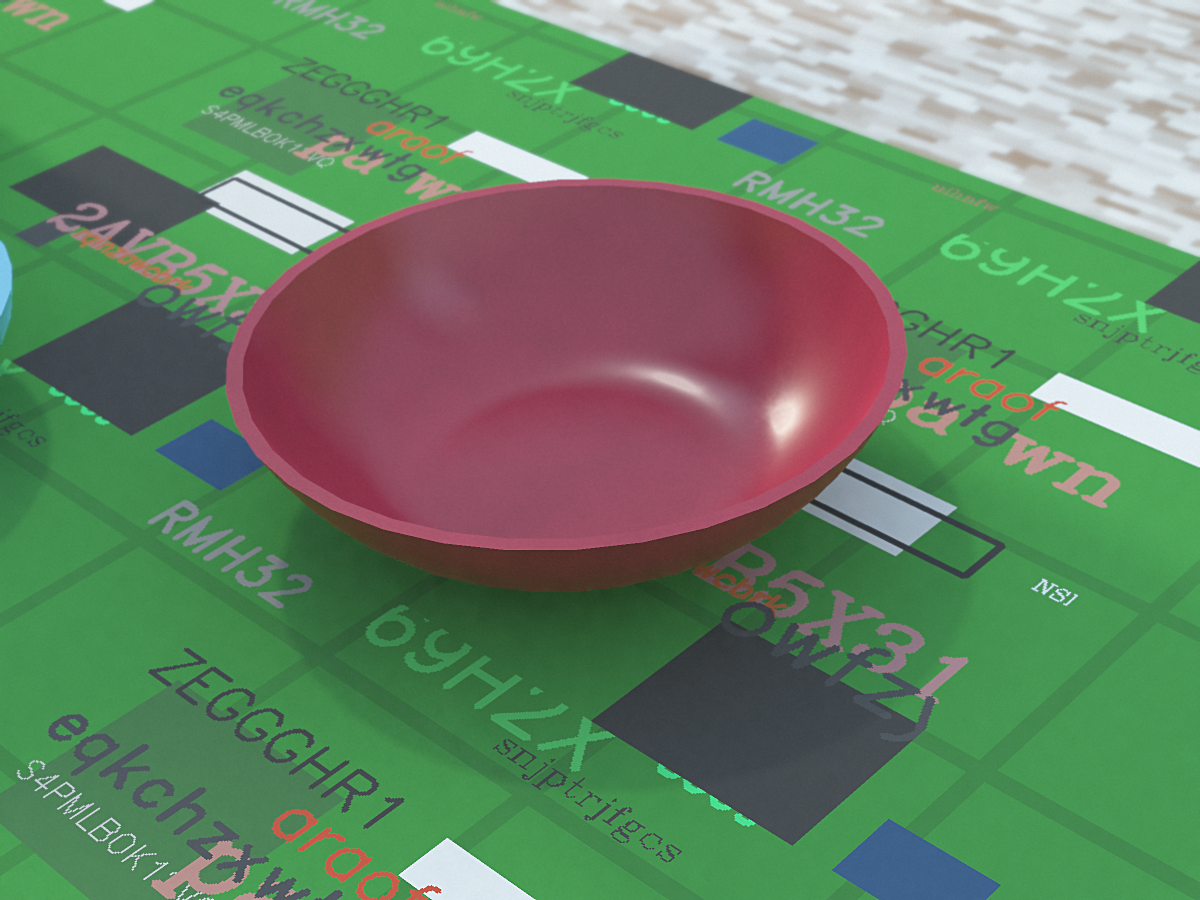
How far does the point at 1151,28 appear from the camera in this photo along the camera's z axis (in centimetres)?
217.1

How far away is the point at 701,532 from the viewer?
34.0cm

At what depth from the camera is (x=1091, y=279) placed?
0.457 metres

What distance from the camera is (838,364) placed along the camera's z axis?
0.399 m

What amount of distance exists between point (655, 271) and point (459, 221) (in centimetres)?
4.2

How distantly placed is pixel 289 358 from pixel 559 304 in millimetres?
62

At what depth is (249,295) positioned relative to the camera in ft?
1.533

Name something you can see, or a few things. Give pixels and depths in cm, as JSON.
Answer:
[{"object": "bowl", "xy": [567, 379], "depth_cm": 42.7}]

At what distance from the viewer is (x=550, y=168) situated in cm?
51.0

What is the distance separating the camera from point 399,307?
16.74 inches

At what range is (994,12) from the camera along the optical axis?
221.9 centimetres

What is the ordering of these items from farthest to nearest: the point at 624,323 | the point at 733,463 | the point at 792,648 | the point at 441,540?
the point at 624,323, the point at 733,463, the point at 792,648, the point at 441,540

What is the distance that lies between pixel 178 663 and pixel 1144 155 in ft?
5.619

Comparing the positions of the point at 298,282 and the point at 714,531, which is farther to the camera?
the point at 298,282

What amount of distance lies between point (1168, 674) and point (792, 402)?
9.1 centimetres

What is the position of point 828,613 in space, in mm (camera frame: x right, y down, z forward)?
(40, 29, 370)

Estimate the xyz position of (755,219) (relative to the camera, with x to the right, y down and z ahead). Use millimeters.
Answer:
(31, -46, 422)

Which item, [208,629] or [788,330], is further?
[788,330]
